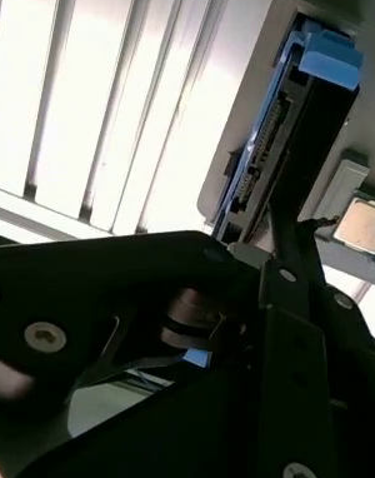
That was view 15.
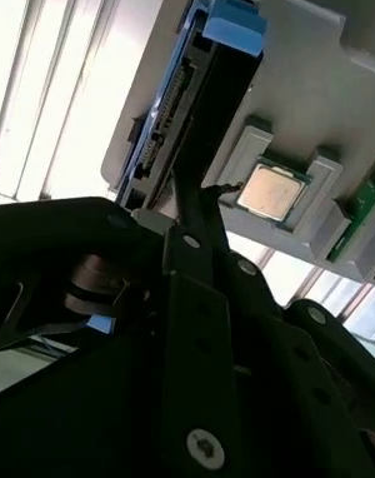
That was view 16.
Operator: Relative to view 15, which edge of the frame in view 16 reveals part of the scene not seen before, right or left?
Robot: right
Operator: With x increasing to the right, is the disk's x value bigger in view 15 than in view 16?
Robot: yes
